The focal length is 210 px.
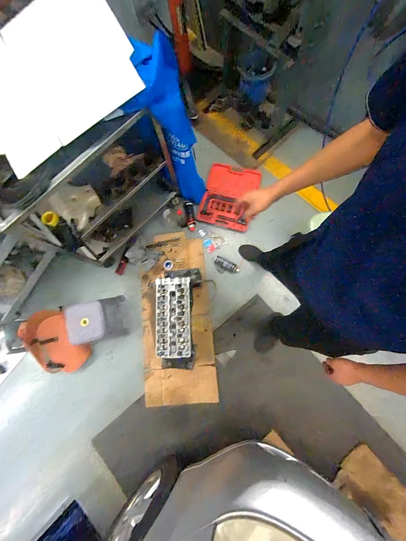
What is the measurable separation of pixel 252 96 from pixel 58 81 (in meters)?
1.111

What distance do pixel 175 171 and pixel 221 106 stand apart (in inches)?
19.58

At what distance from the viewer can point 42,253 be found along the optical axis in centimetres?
144.8

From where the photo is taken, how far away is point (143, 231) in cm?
151.8

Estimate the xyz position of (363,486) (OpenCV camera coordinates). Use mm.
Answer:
(917, 1236, 1182)

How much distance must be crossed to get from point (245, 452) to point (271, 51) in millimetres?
1957

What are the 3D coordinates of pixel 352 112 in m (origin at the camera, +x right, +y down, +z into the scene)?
(0.909, -0.961, 1.253)

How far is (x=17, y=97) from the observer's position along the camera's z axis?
3.326 ft

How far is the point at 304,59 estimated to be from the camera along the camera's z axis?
117.4 cm

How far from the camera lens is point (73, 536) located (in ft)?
3.707

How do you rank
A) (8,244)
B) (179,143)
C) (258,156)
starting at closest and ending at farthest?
(179,143), (8,244), (258,156)

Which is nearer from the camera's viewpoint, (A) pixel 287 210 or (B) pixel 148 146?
(B) pixel 148 146

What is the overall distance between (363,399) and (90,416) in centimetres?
181.4

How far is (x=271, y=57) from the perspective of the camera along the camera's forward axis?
1094mm

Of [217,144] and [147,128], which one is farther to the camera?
[217,144]

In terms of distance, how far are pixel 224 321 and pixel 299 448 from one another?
88.8 centimetres

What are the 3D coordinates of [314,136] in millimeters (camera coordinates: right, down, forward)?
(892, -1076, 1661)

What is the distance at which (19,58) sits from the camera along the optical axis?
0.875 m

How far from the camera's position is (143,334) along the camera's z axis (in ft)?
4.925

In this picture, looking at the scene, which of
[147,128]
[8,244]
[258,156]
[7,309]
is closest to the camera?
[147,128]

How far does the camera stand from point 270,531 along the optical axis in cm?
67.9

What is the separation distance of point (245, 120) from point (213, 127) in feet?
0.872

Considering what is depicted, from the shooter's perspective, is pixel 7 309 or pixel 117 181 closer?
pixel 117 181
